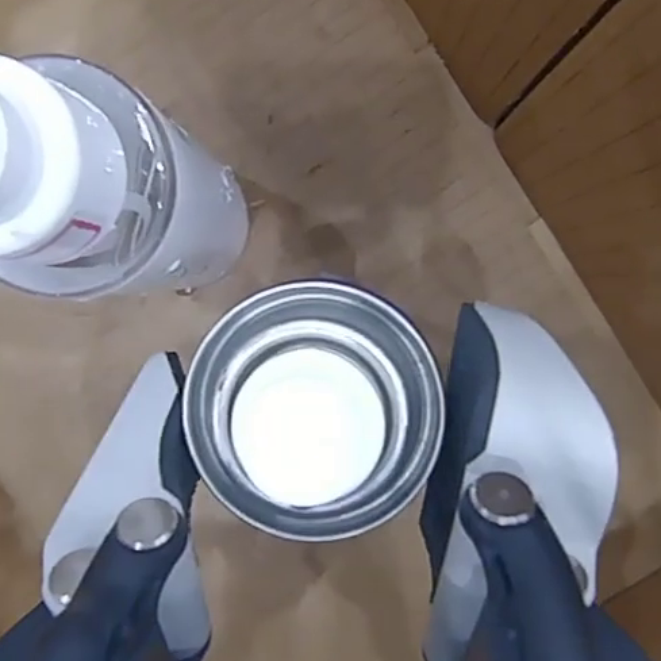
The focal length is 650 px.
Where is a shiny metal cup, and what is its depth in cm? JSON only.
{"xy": [329, 315], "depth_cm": 9.3}
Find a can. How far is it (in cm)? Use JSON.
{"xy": [311, 395], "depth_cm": 9.0}
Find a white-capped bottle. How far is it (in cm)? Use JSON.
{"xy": [41, 166], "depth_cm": 8.4}
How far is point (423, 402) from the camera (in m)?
0.093
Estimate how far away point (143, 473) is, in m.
0.095
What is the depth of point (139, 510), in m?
0.088
